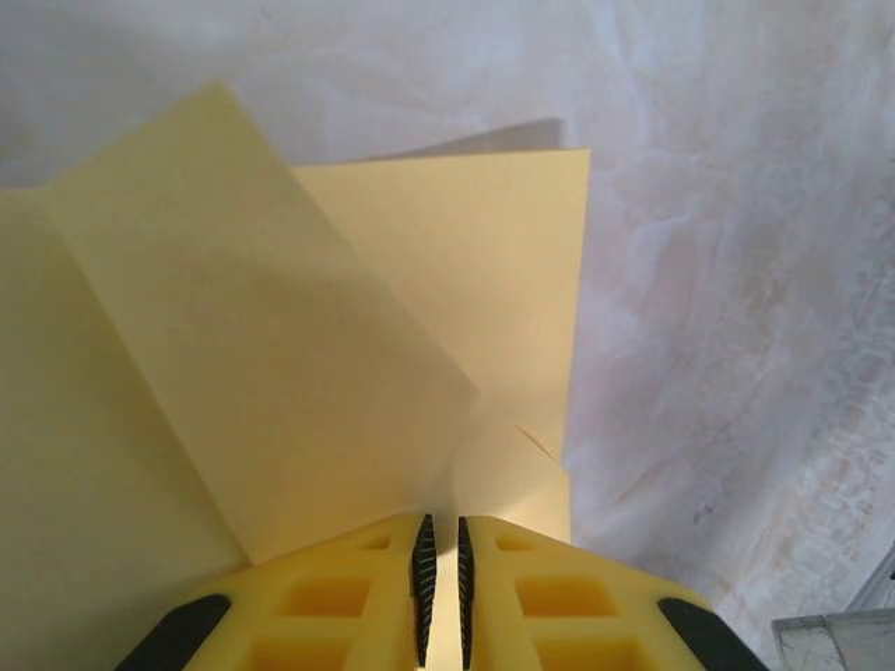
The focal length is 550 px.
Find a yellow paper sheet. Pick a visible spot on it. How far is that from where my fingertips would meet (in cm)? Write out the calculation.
Where the fingertips would meet: pixel (442, 540), depth ≈ 9.4 cm
Yellow paper sheet: pixel (325, 420), depth ≈ 7.5 cm
Forward = object depth - fingertip depth = 7.5 - 9.4 = -1.9 cm
Right of the fingertips ≈ -1.6 cm
Down from the fingertips ≈ -2.3 cm
Straight-line distance = √(forward² + right² + down²) = √((-1.9)² + (-1.6)² + (-2.3)²) = 3.4 cm
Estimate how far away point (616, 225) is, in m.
0.10
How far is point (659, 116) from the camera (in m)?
0.10
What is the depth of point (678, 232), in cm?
11.9
